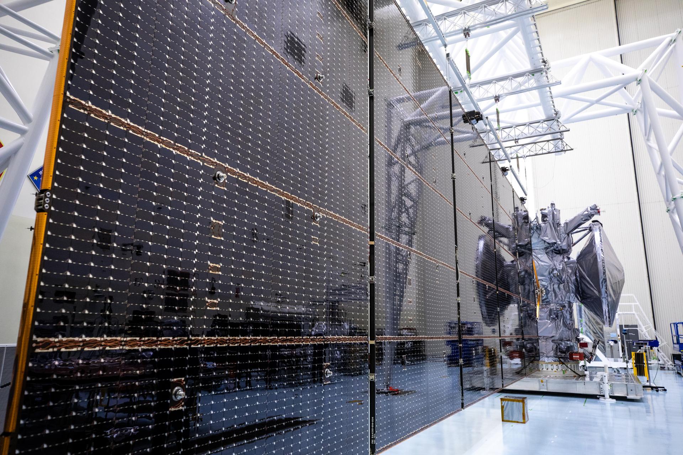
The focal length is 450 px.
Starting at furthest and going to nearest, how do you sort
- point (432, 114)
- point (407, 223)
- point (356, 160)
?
point (432, 114), point (407, 223), point (356, 160)

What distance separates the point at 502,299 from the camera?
9.39m

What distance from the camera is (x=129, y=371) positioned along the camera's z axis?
1.80 meters

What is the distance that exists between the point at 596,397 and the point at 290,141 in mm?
10452

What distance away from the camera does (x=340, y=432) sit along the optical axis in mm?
3293

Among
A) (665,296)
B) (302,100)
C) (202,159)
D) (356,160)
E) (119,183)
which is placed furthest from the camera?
(665,296)

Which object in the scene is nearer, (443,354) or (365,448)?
(365,448)

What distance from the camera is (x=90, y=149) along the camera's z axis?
5.66 ft

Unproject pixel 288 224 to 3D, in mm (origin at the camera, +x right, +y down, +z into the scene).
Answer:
(-345, -20, 2947)

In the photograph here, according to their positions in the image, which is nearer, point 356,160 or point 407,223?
point 356,160

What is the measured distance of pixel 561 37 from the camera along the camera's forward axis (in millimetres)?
25312

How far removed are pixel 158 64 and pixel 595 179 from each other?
25.5m

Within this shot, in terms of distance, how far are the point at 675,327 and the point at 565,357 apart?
673 cm

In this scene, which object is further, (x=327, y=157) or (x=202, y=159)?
(x=327, y=157)

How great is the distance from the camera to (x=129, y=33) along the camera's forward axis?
1.93 metres

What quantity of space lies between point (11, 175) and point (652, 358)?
23.3 m

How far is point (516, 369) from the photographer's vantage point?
33.9 ft

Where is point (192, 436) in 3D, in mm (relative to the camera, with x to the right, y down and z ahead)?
(-672, 946, 2059)

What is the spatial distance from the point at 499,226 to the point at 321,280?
7819 mm

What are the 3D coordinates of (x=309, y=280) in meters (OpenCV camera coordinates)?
(-0.22, 0.36, 3.12)

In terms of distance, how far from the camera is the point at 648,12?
76.8 feet

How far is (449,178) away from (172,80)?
5.17 m

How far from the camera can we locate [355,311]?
3.70 meters
